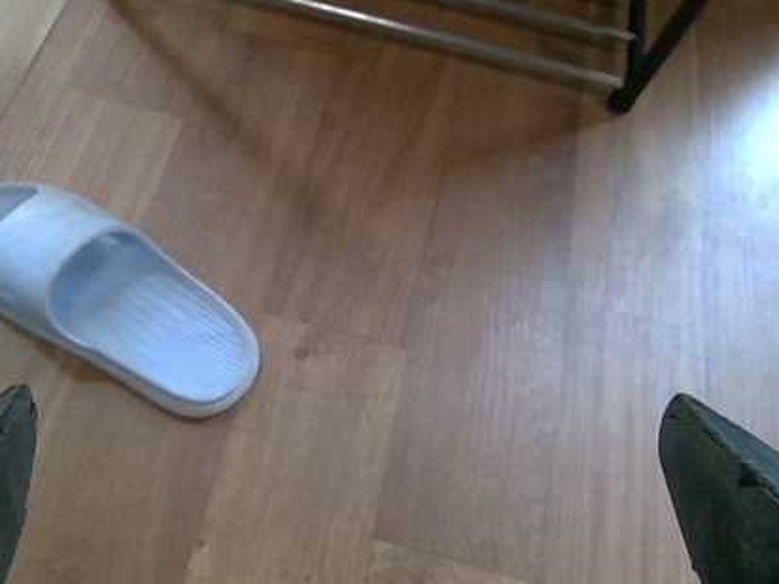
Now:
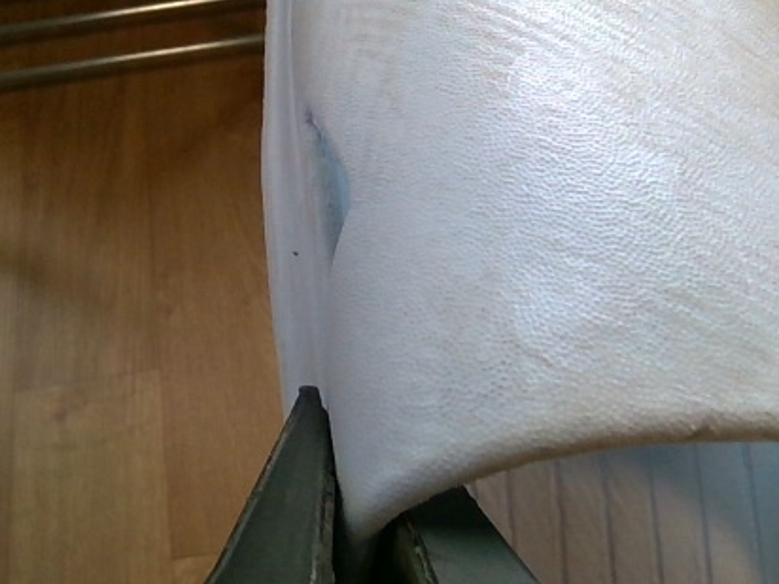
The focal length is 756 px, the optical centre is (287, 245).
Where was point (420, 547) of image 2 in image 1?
on the gripper
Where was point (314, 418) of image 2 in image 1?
on the gripper
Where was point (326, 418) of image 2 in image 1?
on the gripper
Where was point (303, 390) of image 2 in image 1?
on the gripper
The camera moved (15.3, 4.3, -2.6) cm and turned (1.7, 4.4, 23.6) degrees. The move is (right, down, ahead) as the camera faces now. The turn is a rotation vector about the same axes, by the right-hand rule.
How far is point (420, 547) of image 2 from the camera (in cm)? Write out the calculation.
Match in image 1: it moves with the camera, so can't triangulate
Depth ≈ 6.6 cm
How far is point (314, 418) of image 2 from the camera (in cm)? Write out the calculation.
Match in image 1: it moves with the camera, so can't triangulate
Depth ≈ 8.0 cm
